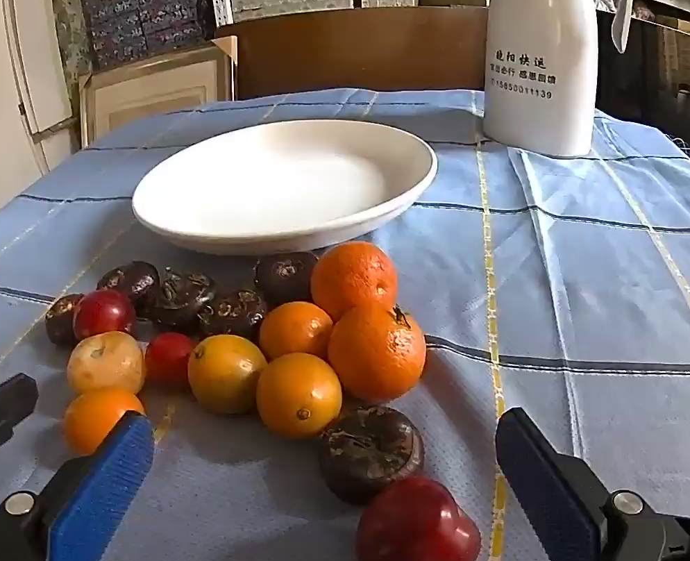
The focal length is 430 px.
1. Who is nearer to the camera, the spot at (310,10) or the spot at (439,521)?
spot at (439,521)
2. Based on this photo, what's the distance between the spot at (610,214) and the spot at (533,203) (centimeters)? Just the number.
7.6
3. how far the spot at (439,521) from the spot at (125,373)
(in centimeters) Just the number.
15.7
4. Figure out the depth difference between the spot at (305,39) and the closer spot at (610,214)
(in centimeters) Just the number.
81.6
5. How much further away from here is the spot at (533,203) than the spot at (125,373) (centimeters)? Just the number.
14.9
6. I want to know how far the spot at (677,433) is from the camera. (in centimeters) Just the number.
15.3
